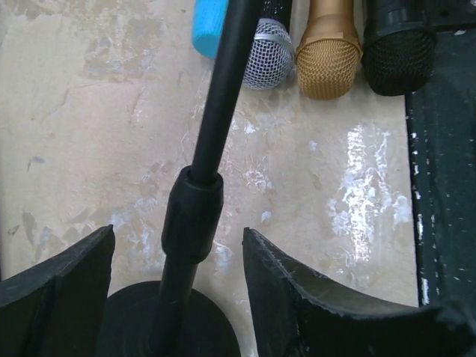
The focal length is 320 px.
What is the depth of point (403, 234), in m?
0.237
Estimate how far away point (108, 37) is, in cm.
33.4
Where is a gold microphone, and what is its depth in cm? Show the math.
Pixel: (329, 50)
Endpoints: (296, 50), (361, 50)
Span in pixels = 361 - 296 = 65 px
Physical span ≈ 4.6 cm
Depth = focal length * physical span / span in pixels = 320 * 4.6 / 65 = 22.6 cm
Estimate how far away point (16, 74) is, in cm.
35.1
